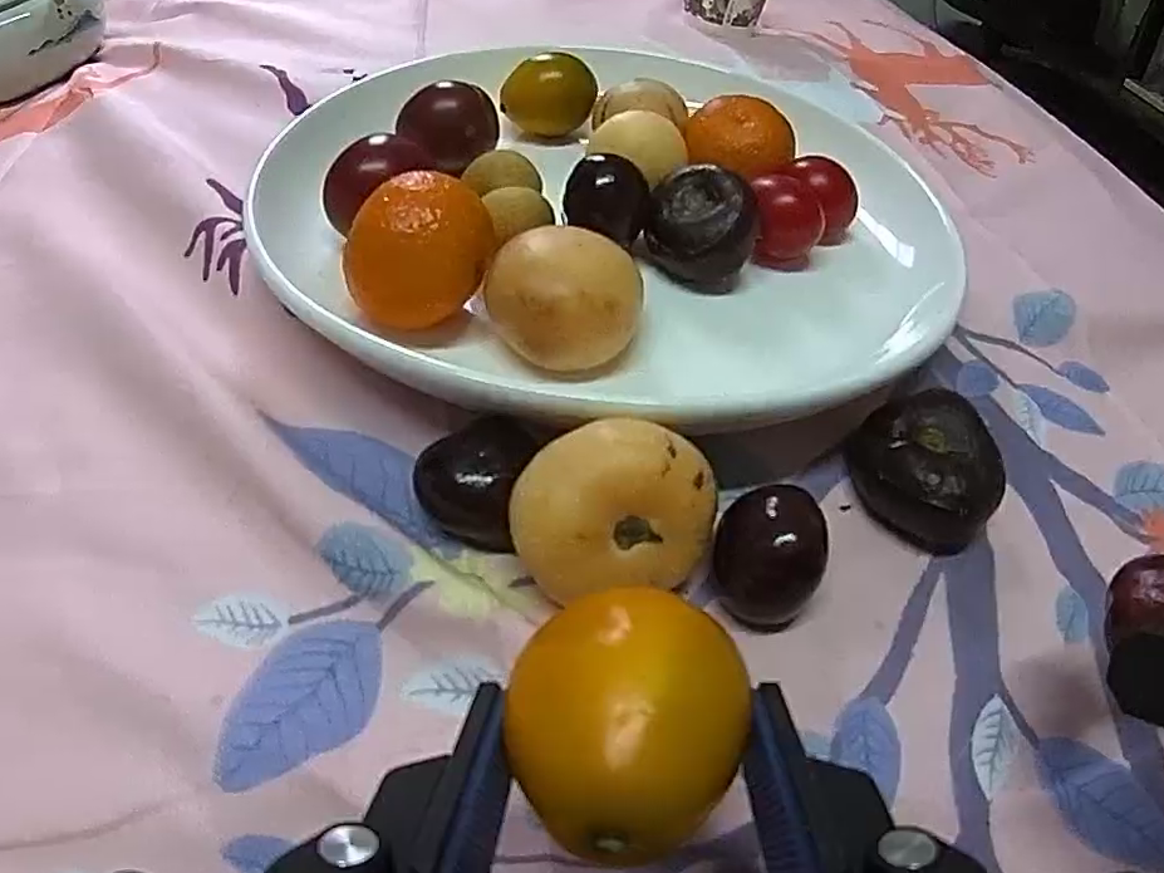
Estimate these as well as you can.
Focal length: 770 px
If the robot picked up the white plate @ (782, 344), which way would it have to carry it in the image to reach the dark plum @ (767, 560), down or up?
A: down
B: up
A: down

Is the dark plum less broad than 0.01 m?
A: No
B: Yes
A: No

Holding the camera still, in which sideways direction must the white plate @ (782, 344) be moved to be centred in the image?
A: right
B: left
B: left

